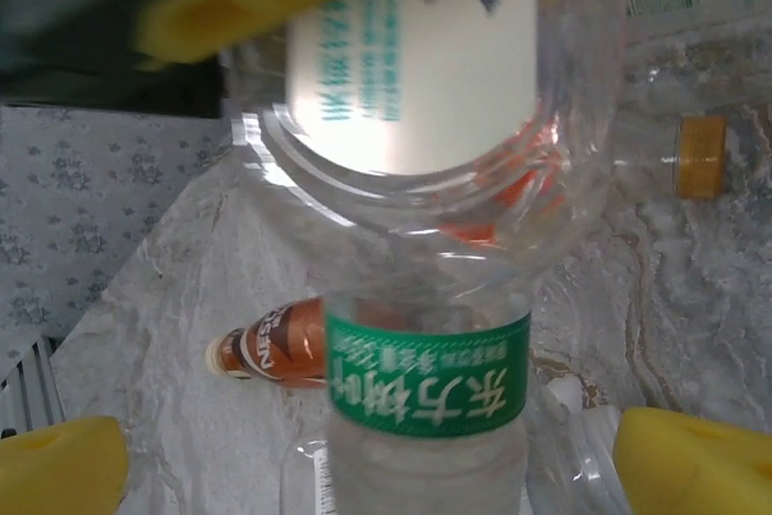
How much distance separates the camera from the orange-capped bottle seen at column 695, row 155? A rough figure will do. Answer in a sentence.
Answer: Along the camera's viewing axis, the orange-capped bottle seen at column 695, row 155 is 23 centimetres out.
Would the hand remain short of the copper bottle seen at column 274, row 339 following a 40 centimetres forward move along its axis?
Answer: no
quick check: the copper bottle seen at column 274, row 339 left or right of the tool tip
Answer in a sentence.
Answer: The lateral correction needed for the copper bottle seen at column 274, row 339 is to the left.
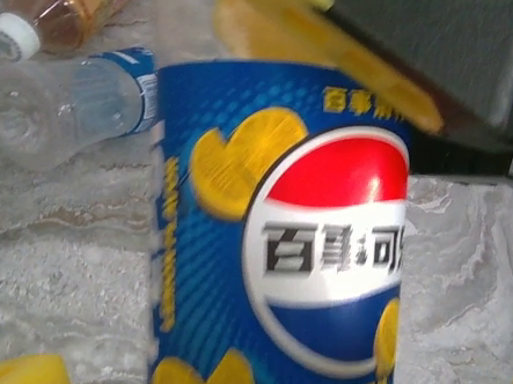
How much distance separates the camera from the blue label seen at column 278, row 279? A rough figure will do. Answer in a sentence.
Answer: Along the camera's viewing axis, the blue label seen at column 278, row 279 is 9 centimetres out.
